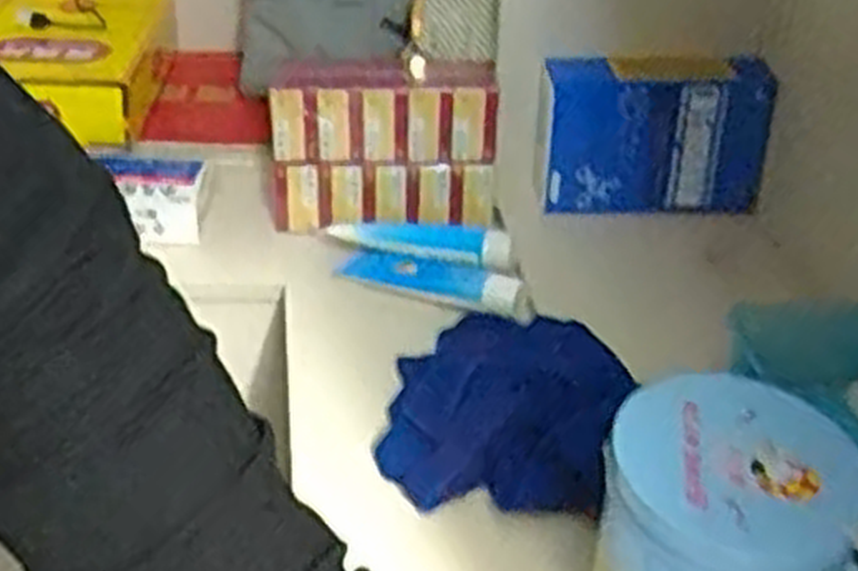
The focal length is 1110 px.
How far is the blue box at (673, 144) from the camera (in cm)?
82.3
